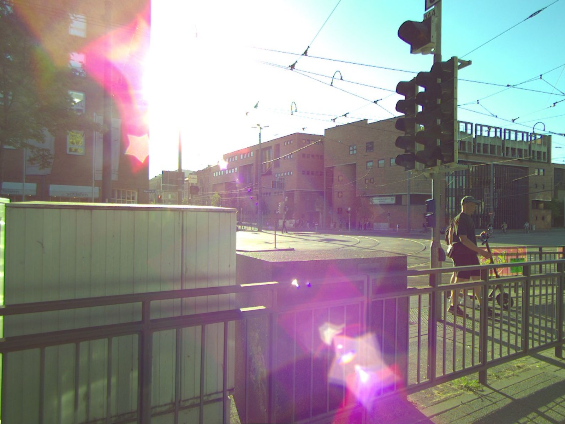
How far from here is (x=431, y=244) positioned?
17.3ft

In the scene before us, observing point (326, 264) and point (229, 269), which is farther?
point (326, 264)

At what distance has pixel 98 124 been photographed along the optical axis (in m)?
12.9

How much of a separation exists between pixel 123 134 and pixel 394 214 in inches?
2023

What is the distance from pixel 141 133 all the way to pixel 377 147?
5106cm

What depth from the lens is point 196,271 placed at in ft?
32.2

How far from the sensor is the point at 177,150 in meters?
31.9

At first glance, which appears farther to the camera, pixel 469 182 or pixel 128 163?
pixel 469 182

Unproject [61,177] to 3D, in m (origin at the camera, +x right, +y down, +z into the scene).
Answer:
(-15.75, -2.38, 24.00)

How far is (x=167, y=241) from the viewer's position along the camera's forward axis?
24002 mm

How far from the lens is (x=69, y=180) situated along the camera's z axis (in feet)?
79.7

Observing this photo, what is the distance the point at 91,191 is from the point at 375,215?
54071mm

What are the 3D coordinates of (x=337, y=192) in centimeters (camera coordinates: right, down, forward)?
(1235, -416, 7957)

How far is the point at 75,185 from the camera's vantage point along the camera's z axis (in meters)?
24.3

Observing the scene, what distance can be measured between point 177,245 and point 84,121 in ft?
28.7

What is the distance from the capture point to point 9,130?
10425 millimetres

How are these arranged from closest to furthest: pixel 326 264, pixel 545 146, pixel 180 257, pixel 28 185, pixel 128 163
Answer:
pixel 326 264 < pixel 180 257 < pixel 28 185 < pixel 128 163 < pixel 545 146

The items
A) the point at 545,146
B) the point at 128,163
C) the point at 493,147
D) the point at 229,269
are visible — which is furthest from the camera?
the point at 545,146

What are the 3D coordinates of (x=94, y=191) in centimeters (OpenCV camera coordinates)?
(-1377, -142, 2473)

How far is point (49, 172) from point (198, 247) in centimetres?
1338

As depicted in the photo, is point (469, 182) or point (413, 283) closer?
point (413, 283)

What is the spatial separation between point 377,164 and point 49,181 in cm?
5683

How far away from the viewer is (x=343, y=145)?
7423cm
